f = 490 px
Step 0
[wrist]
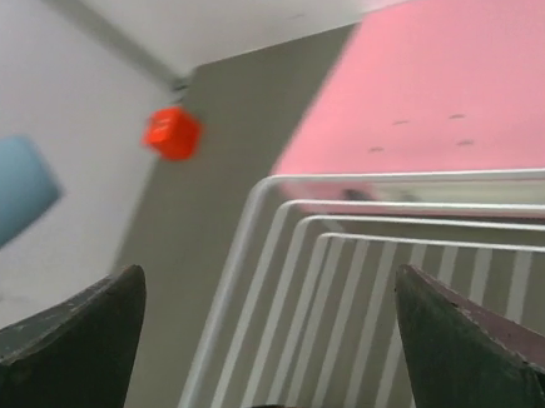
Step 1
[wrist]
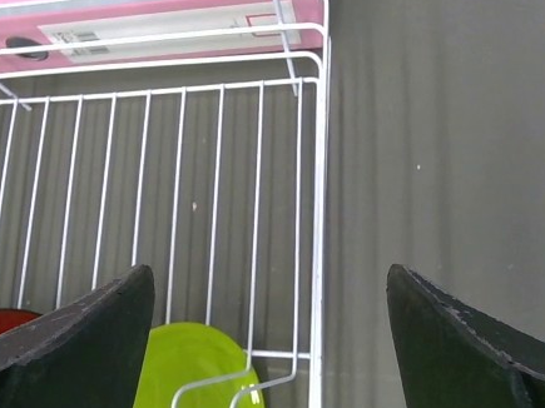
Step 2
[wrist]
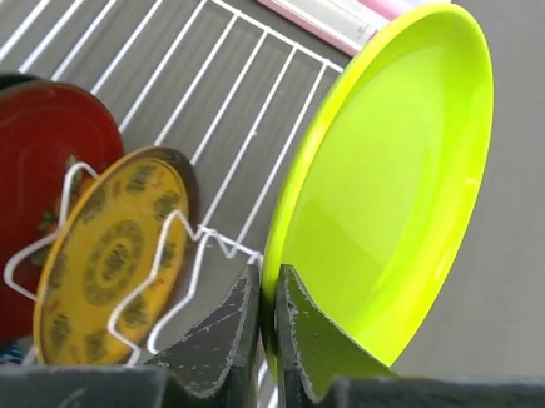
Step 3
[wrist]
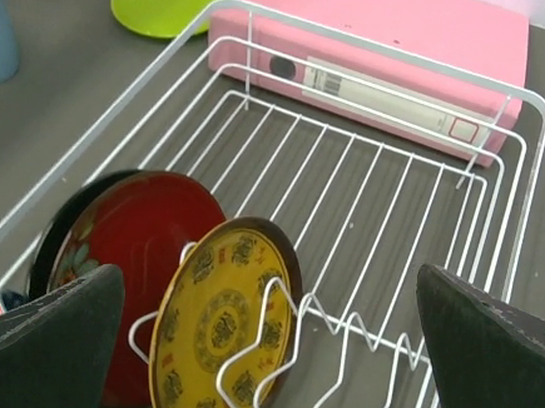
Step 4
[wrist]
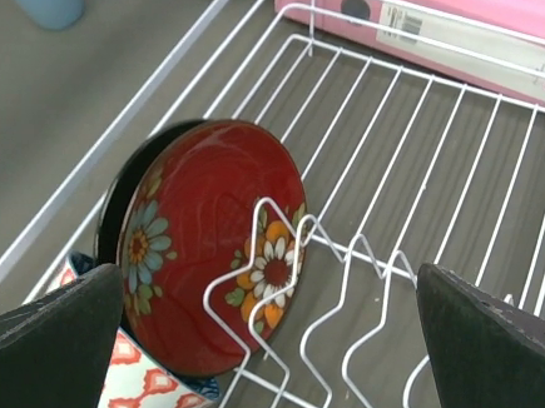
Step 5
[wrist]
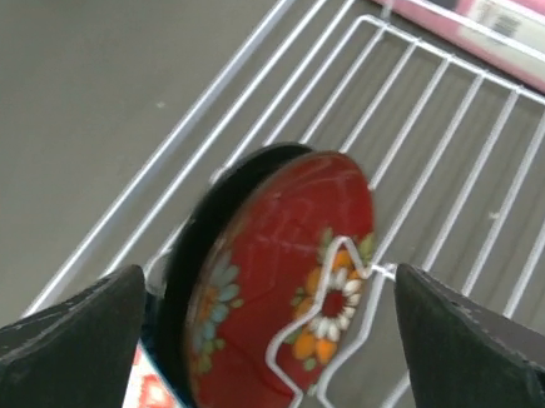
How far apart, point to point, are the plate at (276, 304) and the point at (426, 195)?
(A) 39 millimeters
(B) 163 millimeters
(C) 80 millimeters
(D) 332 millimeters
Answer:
B
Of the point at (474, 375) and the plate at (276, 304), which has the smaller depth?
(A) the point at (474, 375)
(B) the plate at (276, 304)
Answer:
A
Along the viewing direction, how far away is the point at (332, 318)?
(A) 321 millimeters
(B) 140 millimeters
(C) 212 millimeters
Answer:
A
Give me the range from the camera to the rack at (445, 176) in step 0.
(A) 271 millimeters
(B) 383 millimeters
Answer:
B
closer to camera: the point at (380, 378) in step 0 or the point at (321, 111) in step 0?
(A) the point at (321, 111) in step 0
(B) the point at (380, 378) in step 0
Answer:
B
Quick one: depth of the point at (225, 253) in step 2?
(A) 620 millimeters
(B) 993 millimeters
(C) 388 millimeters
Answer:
C
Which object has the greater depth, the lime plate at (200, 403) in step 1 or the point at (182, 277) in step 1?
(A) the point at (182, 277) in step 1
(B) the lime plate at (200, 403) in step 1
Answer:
A
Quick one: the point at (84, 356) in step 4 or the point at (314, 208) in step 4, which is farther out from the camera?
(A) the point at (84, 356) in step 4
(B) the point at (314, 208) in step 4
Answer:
B
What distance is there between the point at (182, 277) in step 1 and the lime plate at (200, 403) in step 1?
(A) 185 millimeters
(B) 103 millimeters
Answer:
B
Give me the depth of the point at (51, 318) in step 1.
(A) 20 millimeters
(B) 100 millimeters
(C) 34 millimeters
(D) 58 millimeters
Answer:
B
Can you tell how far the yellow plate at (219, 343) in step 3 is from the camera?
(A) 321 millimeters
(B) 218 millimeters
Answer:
A
